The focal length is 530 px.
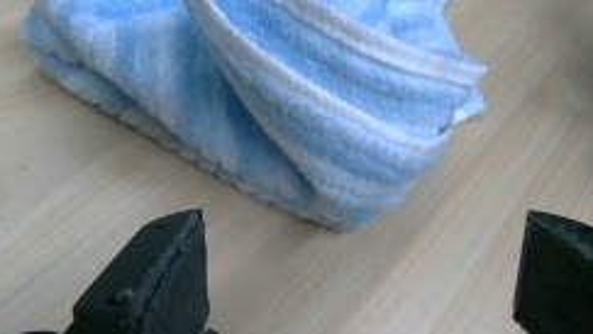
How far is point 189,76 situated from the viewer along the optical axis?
0.549ft

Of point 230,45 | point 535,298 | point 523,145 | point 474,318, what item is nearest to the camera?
point 535,298

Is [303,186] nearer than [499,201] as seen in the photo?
Yes

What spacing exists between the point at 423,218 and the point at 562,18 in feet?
0.66

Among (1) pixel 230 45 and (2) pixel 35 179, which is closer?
(1) pixel 230 45

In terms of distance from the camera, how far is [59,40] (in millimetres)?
169

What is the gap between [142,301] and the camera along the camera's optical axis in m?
0.07

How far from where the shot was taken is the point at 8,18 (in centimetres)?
19.8

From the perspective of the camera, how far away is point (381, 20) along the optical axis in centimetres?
16.0

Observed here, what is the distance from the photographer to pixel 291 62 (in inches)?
5.58

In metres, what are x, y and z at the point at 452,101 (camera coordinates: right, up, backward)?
(0.048, 0.020, -0.163)

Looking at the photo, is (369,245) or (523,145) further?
(523,145)

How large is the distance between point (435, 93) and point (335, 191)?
4.0 cm

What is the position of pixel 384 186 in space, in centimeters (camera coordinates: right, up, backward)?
(2.6, -0.6, -15.8)

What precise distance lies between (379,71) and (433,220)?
0.315 ft

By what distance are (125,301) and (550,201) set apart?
0.747 ft

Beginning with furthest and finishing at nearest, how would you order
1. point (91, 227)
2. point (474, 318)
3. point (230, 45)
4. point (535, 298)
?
point (474, 318)
point (91, 227)
point (230, 45)
point (535, 298)

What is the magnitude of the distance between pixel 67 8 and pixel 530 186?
0.20m

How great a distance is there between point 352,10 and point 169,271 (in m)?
0.10

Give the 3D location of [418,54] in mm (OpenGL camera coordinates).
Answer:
(33, 30, -144)

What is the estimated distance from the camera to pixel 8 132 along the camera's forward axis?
176mm

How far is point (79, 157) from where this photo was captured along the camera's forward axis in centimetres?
18.0

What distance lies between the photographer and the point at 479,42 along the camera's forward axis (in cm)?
29.1
